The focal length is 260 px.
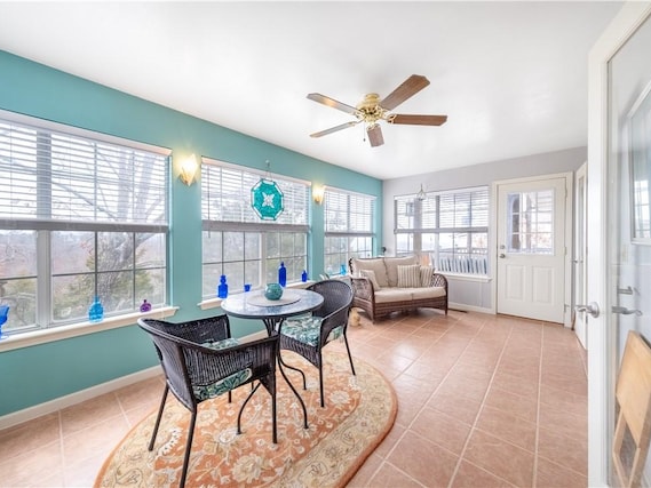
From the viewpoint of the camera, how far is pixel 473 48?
175cm

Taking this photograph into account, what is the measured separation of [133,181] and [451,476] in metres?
3.09

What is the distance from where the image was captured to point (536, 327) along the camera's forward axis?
3847 mm

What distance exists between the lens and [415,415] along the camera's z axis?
1904 millimetres

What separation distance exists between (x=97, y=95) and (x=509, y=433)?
384cm

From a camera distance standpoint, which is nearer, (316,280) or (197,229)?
(197,229)

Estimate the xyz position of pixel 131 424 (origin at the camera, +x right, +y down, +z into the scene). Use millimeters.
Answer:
(-1328, 1226, 1710)

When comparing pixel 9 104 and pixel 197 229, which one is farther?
pixel 197 229

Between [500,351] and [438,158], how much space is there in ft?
9.07

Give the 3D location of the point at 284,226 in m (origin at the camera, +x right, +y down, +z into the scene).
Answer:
(-0.59, -0.23, 3.58)

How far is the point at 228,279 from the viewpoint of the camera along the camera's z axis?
9.85 ft

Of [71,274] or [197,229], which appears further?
[197,229]

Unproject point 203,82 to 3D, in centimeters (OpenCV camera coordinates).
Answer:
(-98, -128, 203)

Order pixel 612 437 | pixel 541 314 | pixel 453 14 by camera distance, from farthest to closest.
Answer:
pixel 541 314
pixel 453 14
pixel 612 437

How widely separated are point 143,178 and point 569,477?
355cm

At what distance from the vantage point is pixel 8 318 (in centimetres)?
171

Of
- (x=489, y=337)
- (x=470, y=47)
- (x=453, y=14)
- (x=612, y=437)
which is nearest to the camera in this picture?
(x=612, y=437)

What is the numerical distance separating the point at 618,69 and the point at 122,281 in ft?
11.0

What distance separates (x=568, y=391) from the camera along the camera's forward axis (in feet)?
7.41

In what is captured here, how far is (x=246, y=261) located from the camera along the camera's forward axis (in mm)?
3199

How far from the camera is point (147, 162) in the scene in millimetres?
2335

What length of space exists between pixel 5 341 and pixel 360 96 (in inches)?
123

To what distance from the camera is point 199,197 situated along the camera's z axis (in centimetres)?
265
